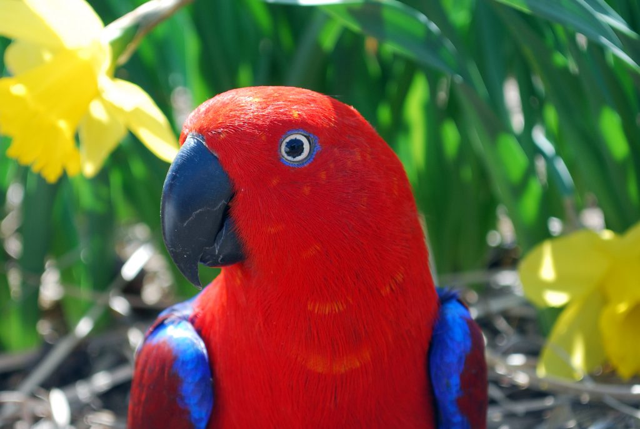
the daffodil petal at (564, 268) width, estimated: 21 millimetres
